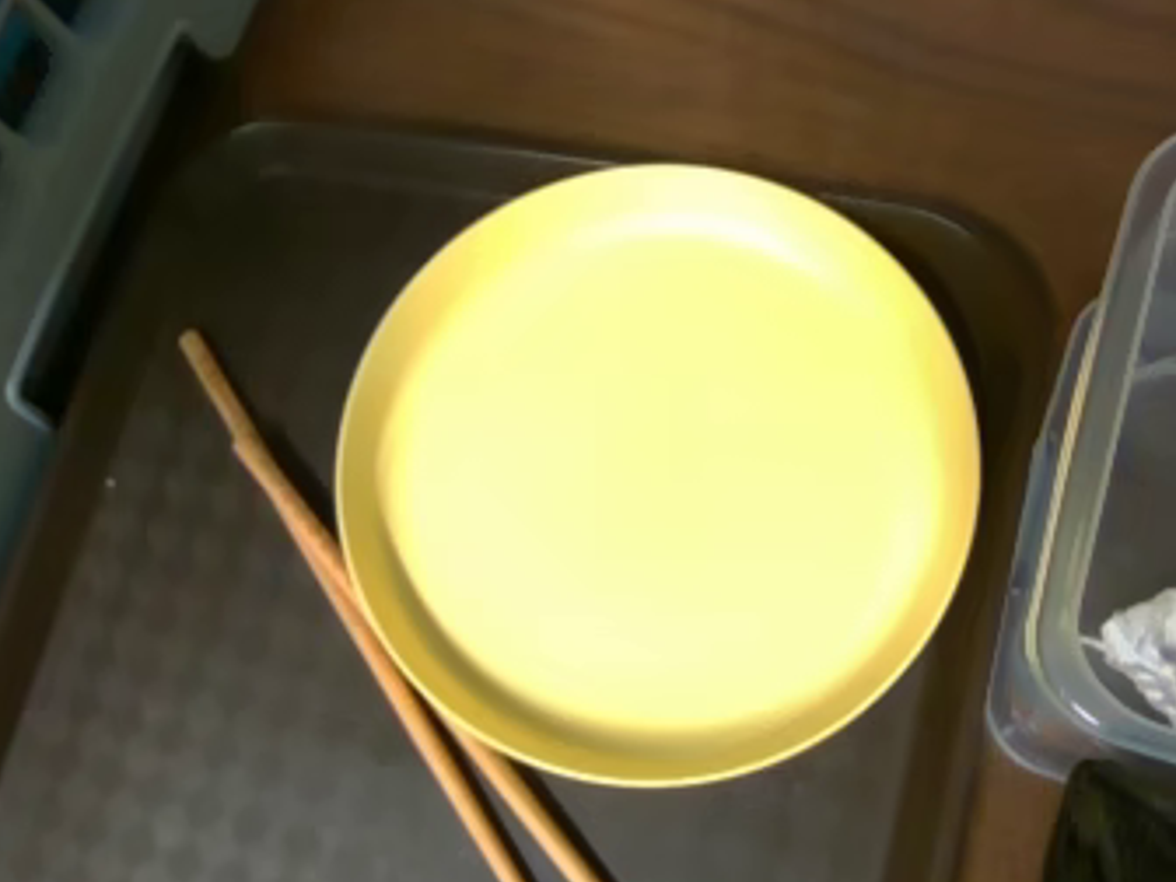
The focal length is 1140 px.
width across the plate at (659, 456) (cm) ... 18.6
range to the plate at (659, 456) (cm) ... 34.8
